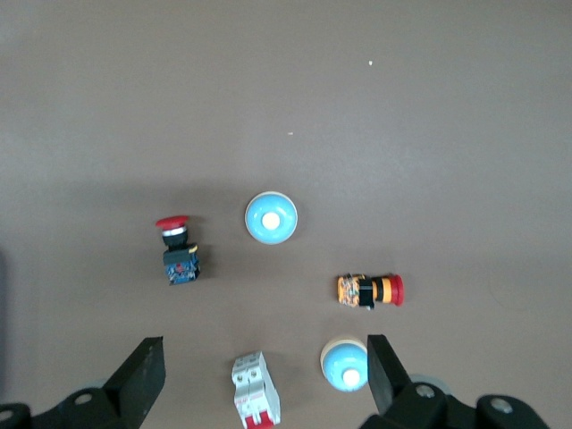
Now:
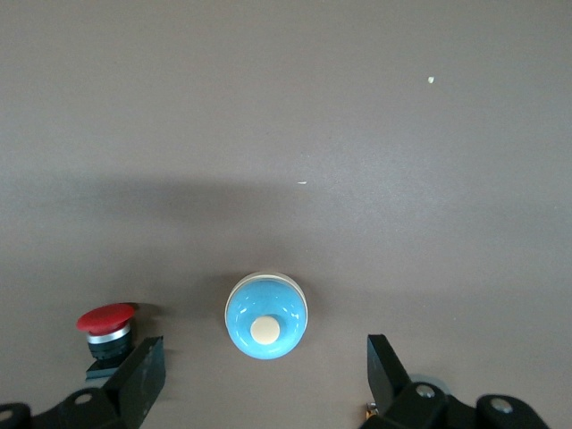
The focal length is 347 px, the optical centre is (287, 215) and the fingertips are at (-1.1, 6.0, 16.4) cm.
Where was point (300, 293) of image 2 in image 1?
[292, 203]
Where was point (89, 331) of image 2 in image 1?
[163, 228]
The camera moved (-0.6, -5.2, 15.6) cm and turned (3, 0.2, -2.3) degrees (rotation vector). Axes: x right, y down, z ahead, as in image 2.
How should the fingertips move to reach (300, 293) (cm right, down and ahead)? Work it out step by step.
Match in image 1: (292, 203)
Lens distortion: small
With the camera's turn undone = (292, 203) rotated by (-3, -0.2, 2.3) degrees = (291, 221)
Parallax in y = 221 − 293 = -72 px
Pixels from centre = 221 − 215 = 6 px
Depth = (focal length × move down − pixels from centre × move ahead) / parallax = (347 × (-5.2) − 6 × 15.6) / (-72) = (-1804.4 − 93.6) / (-72) = -1898 / (-72) = 26.4 cm
Right of the camera = (x − centre x) × depth / focal length = (300 − 287) × 26.4 / 347 = 1.0 cm
Down from the camera = (y − centre y) × depth / focal length = (293 − 215) × 26.4 / 347 = 5.9 cm
Offset = (right, down, depth) − fingertips = (1.0, 5.9, 26.4) − (-1.1, 6.0, 16.4) = (2.1, -0.1, 10.0) cm
Between the fingers? no
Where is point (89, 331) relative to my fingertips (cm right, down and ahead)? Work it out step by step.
Match in image 1: (163, 228)
Lens distortion: small
With the camera's turn undone = (163, 228) rotated by (-3, -0.2, 2.3) degrees = (160, 241)
Parallax in y = 241 − 331 = -90 px
Pixels from centre = 241 − 215 = 26 px
Depth = (focal length × move down − pixels from centre × move ahead) / parallax = (347 × (-5.2) − 26 × 15.6) / (-90) = (-1804.4 − 405.6) / (-90) = -2210 / (-90) = 24.6 cm
Right of the camera ≈ -14.2 cm
Down from the camera ≈ 8.3 cm
Offset = (right, down, depth) − fingertips = (-14.2, 8.3, 24.6) − (-1.1, 6.0, 16.4) = (-13.1, 2.3, 8.2) cm
Between the fingers? no
